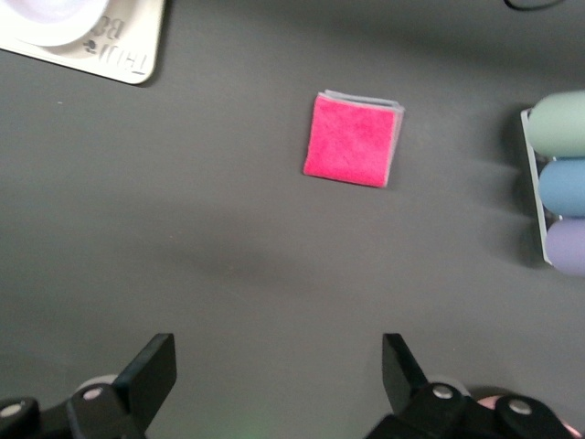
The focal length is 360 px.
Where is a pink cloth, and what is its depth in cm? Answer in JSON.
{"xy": [354, 130], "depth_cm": 50.0}
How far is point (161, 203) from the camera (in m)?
0.57
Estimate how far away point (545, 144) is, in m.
0.42
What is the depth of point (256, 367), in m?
0.61
